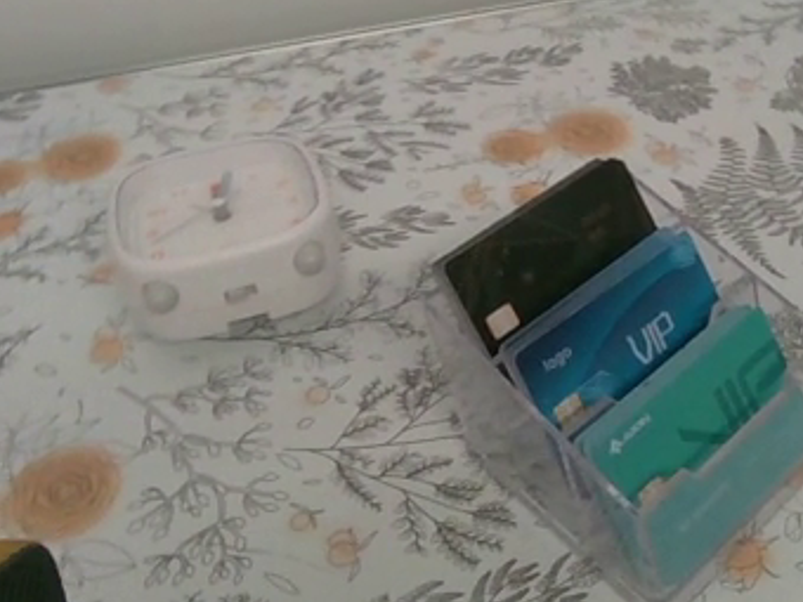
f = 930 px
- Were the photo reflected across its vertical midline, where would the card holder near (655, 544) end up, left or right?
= left
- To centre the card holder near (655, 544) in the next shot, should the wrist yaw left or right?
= right
